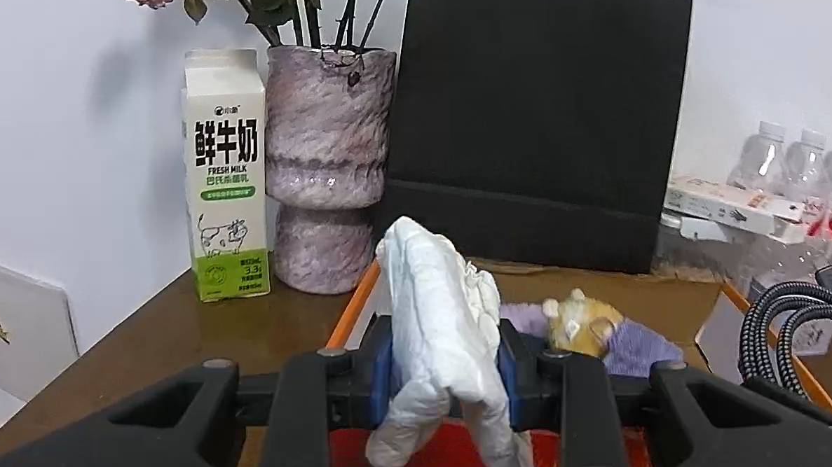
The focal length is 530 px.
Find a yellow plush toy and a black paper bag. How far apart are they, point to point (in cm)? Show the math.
Yellow plush toy: pixel (582, 323), depth ≈ 34.0 cm
Black paper bag: pixel (540, 89), depth ≈ 44.0 cm
Offset in the image plane ≈ 17.9 cm
Depth offset = 44.0 - 34.0 = 10.0 cm
Straight-line distance = √(offset in the image plane² + depth offset²) = √(17.9² + 10.0²) = 20.5 cm
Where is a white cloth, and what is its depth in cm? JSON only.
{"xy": [442, 302], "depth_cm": 11.9}
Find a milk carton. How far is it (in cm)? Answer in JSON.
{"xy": [224, 93], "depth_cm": 42.1}
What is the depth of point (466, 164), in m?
0.461
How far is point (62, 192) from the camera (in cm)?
64.3
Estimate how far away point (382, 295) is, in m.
0.414
